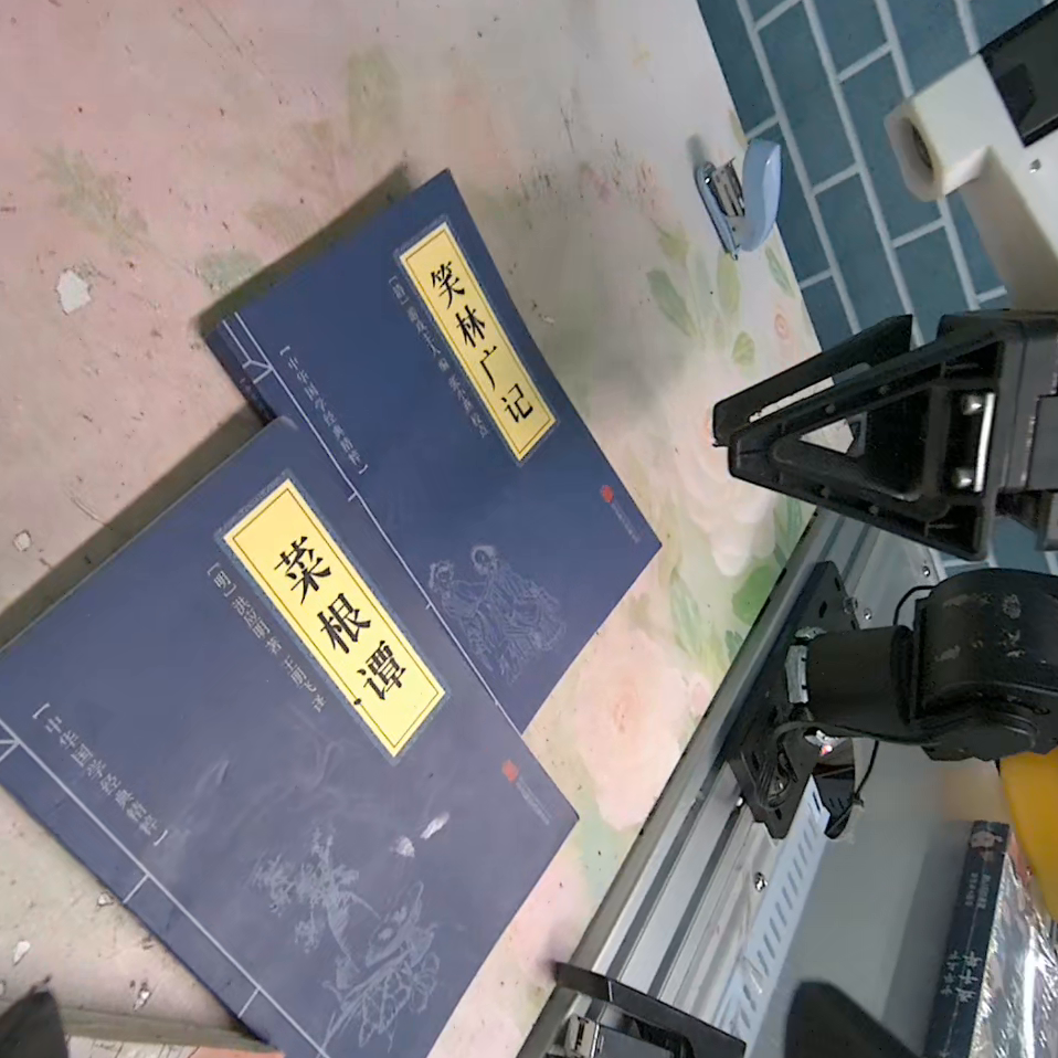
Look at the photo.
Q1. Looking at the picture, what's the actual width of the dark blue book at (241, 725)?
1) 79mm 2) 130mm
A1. 2)

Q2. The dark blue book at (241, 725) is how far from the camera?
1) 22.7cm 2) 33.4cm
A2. 1)

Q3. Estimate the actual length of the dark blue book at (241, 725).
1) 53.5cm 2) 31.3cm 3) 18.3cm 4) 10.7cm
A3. 3)

